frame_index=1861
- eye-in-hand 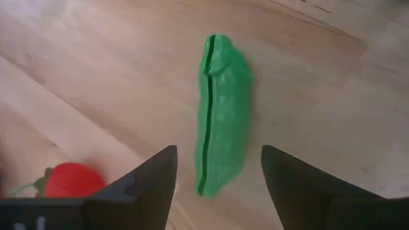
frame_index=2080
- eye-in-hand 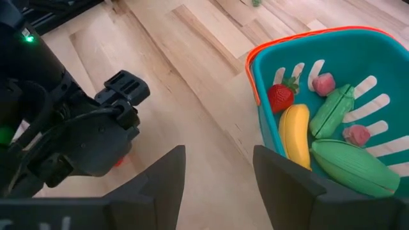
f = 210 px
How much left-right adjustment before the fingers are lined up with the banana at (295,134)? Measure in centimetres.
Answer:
10.4 right
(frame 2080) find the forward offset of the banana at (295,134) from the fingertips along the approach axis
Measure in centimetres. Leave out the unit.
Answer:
13.8
